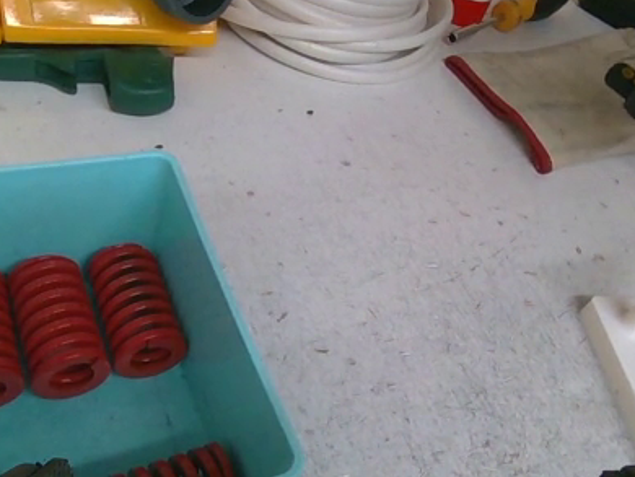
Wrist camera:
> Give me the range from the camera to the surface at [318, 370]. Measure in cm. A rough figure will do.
30 cm.
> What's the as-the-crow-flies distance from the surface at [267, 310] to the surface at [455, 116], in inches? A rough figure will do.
9 in.
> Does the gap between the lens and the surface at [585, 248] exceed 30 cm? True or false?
True.
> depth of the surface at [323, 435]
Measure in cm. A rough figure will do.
27 cm.
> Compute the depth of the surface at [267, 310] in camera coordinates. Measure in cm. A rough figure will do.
31 cm.
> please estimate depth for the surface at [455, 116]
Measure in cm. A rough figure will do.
47 cm.
